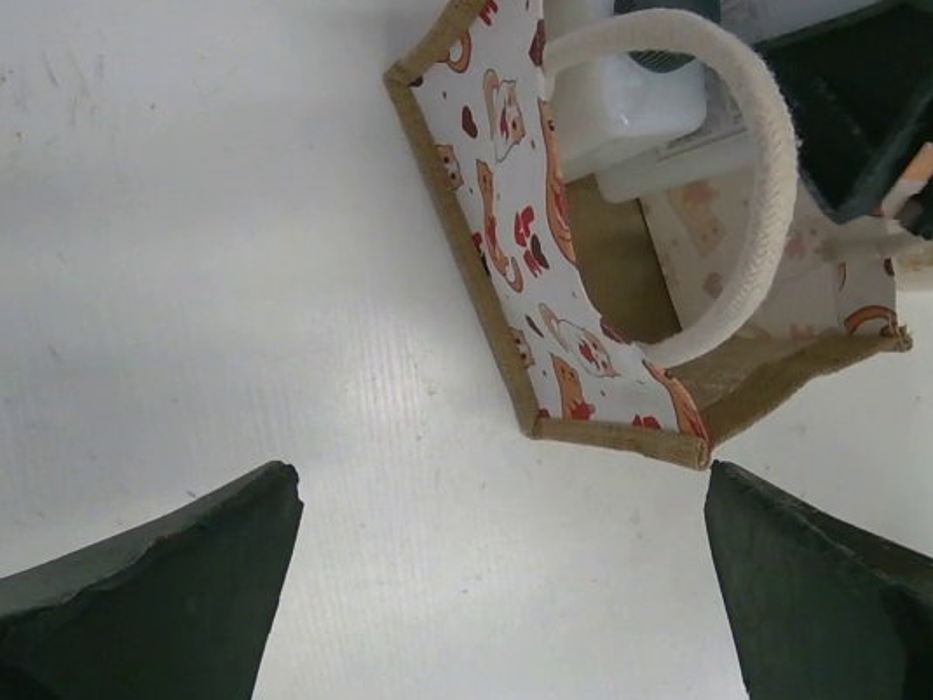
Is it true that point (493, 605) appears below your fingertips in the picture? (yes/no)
yes
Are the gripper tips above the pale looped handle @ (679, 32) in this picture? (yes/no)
no
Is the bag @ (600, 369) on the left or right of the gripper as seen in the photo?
right
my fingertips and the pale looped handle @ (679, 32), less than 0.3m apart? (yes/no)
yes
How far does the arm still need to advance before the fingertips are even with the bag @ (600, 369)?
approximately 10.6cm
